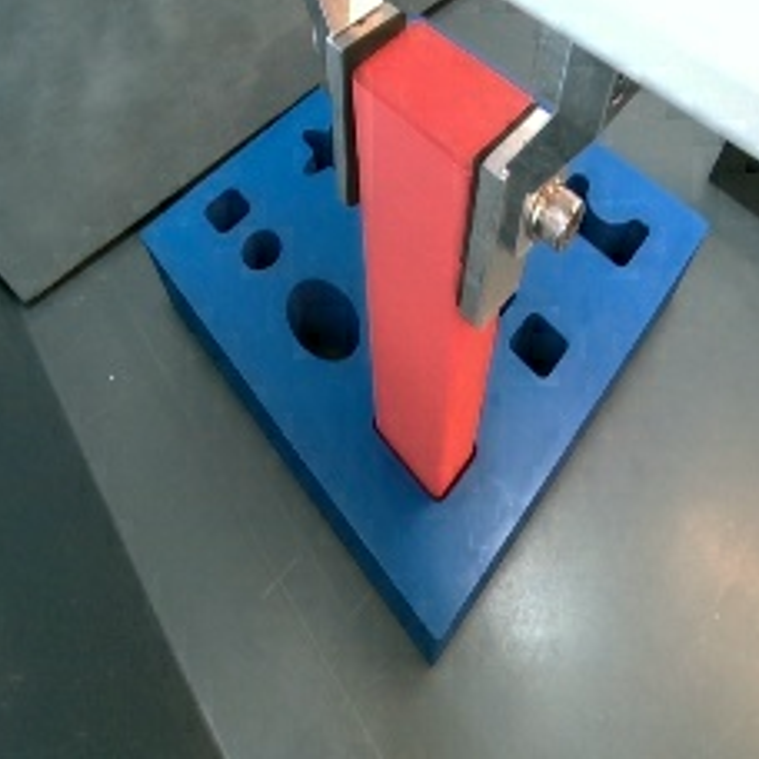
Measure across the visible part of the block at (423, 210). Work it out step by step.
Physical size ≈ 13.3 cm
Endpoints: (387, 442), (450, 41)
Size in pixels = √((450 − 387)² + (442 − 41)²) = 406 px
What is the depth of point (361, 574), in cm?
26.3
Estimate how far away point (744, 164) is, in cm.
35.3
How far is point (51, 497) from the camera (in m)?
0.25
